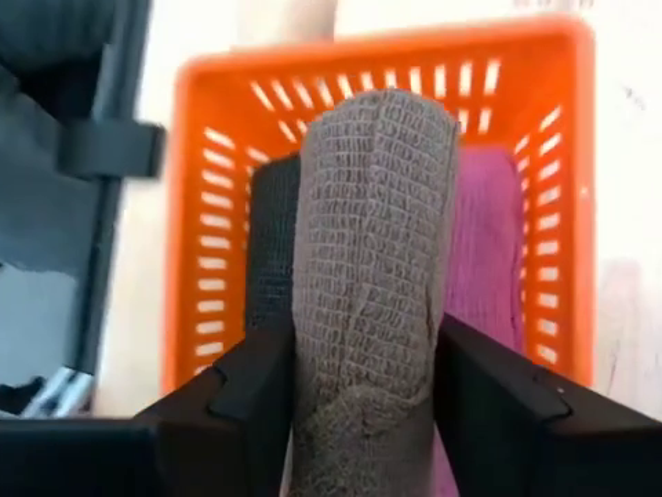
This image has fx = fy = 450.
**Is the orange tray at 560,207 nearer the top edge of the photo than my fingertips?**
Yes

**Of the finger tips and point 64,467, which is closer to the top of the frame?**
The finger tips

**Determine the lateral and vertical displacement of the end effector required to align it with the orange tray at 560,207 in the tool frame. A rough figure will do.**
Right by 5 centimeters / up by 3 centimeters

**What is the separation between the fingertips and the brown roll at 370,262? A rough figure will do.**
3 centimeters

